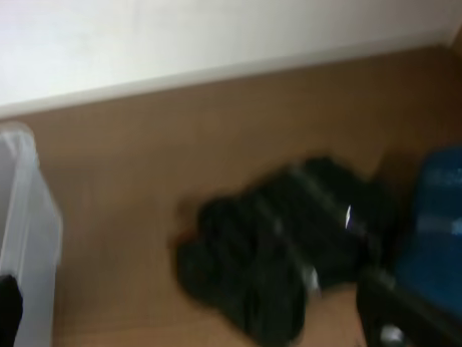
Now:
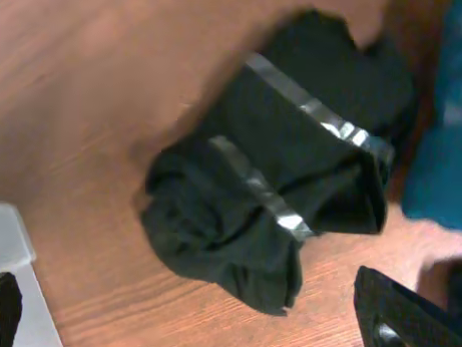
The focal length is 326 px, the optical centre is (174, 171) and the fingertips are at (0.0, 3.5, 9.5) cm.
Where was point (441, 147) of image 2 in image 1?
[416, 244]
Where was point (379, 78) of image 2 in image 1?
[375, 194]
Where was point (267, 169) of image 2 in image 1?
[292, 229]
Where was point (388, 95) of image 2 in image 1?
[381, 206]
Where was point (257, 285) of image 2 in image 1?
[266, 317]
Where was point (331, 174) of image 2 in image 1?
[336, 248]
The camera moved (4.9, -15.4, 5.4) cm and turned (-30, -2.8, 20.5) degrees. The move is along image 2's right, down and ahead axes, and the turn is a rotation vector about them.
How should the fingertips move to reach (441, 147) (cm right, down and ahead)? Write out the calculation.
Same point in image 1: (416, 244)
Lens distortion: small
Without the rotation = (416, 244) rotated by (30, 2.8, -20.5) degrees = (446, -37)
Parallax in y = -37 − 147 = -184 px
Pixels from centre = -37 − 171 = -208 px
Depth = (focal length × move down − pixels from centre × move ahead) ÷ parallax = (326 × (-15.4) − (-208) × 5.4) ÷ (-184) = (-5020.4 − (-1123.2)) ÷ (-184) = -3897.2 ÷ (-184) = 21.2 cm
Right of the camera ≈ 17.6 cm
Down from the camera ≈ -1.5 cm
From the fingertips = (right, down, depth) − fingertips = (17.6, -1.5, 21.2) − (0.0, 3.5, 9.5) = (17.6, -5.0, 11.7) cm
If I closed now, would that point be between the fingertips? no
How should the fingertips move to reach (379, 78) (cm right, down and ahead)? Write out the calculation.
Same point in image 1: (375, 194)
Lens distortion: small
Without the rotation = (375, 194) rotated by (30, 2.8, -20.5) degrees = (397, -84)
Parallax in y = -84 − 78 = -162 px
Pixels from centre = -84 − 171 = -255 px
Depth = (focal length × move down − pixels from centre × move ahead) ÷ parallax = (326 × (-15.4) − (-255) × 5.4) ÷ (-162) = (-5020.4 − (-1377)) ÷ (-162) = -3643.4 ÷ (-162) = 22.5 cm
Right of the camera ≈ 14.3 cm
Down from the camera ≈ -6.5 cm
From the fingertips = (right, down, depth) − fingertips = (14.3, -6.5, 22.5) − (0.0, 3.5, 9.5) = (14.3, -10.0, 13.0) cm
If I closed now, would that point be between the fingertips? no
